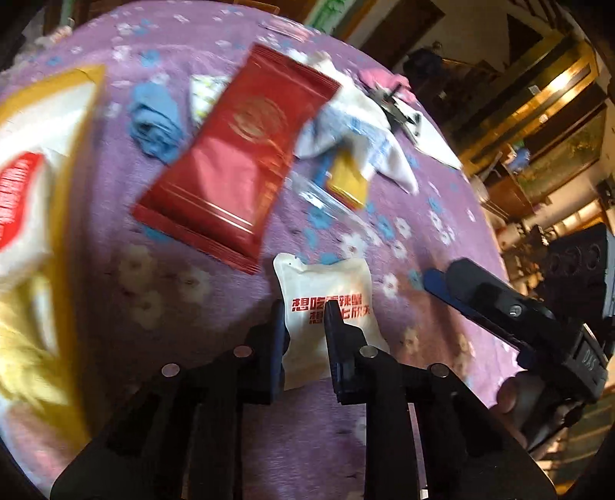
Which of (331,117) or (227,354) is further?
(331,117)

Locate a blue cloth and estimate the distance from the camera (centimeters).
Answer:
[156,123], 10.6 centimeters

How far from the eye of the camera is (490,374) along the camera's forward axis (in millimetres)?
210

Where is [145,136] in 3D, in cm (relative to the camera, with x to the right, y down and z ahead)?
(-10.0, -7.2, 11.1)

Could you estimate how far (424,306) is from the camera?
19.2 centimetres

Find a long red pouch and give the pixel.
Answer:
(238, 154)

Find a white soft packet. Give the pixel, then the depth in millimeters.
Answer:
[327,292], 137 millimeters

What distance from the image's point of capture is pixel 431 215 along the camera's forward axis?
26.2 centimetres

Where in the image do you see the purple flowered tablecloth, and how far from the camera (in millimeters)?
(192, 308), 112 millimeters

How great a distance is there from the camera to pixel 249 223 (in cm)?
12.3

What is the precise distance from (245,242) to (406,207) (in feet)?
0.613

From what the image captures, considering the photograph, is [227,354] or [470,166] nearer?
[227,354]

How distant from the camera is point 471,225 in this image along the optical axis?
0.328 m

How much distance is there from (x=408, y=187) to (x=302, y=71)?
0.170 meters

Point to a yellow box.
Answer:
(83, 127)

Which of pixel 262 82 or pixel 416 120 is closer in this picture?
pixel 262 82

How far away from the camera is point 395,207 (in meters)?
0.227

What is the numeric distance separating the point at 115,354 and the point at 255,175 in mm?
121

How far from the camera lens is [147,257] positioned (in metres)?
0.109

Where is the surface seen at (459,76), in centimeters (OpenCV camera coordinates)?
(212.8, -241.4, 204.5)

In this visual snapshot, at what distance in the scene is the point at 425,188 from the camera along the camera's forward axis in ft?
0.935

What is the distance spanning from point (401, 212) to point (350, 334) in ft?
0.581
